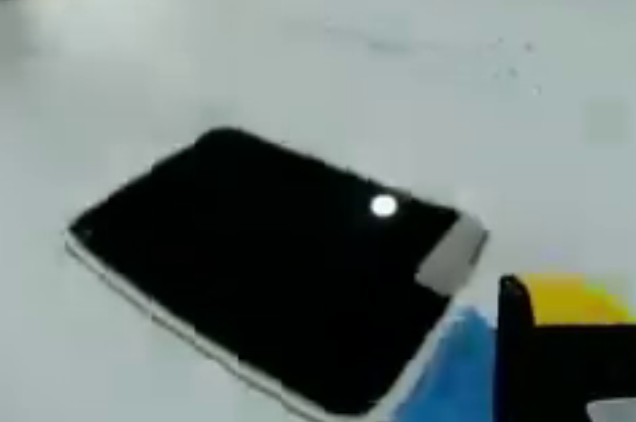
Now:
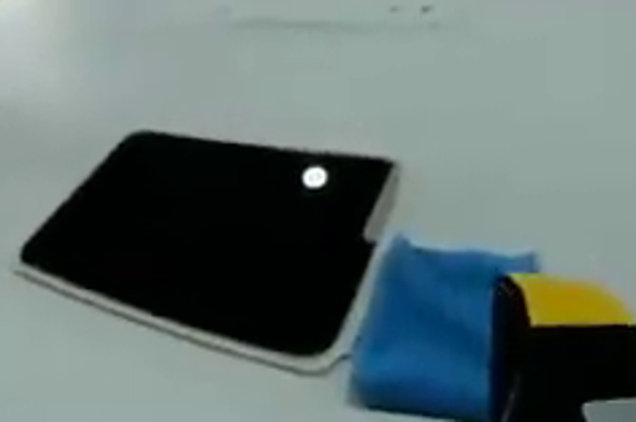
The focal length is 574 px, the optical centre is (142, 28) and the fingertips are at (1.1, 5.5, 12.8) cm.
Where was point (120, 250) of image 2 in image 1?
[175, 249]
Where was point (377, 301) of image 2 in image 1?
[432, 372]
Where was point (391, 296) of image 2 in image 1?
[448, 370]
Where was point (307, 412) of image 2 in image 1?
out of view
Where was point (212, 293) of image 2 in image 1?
[261, 320]
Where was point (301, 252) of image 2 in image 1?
[362, 296]
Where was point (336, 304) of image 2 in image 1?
[389, 364]
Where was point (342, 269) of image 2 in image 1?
[403, 325]
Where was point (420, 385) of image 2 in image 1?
out of view
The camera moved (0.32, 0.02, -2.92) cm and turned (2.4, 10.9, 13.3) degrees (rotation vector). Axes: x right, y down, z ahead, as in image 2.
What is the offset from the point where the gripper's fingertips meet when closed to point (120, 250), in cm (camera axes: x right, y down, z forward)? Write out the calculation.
In image 1: (175, 249)
Lens distortion: too large to triangulate
Depth ≈ 36.1 cm
Right of the camera ≈ -1.5 cm
Down from the camera ≈ 14.7 cm
From the fingertips = (right, down, depth) − fingertips = (-1.5, 14.7, 36.1) − (1.1, 5.5, 12.8) = (-2.6, 9.2, 23.3) cm
Would the fingertips close on that exact spot? no
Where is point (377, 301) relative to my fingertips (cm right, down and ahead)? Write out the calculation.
In image 1: (432, 372)
Lens distortion: too large to triangulate
Depth ≈ 25.2 cm
Right of the camera ≈ 12.0 cm
Down from the camera ≈ 14.0 cm
From the fingertips = (right, down, depth) − fingertips = (12.0, 14.0, 25.2) − (1.1, 5.5, 12.8) = (10.9, 8.5, 12.4) cm
Would the fingertips close on that exact spot? no
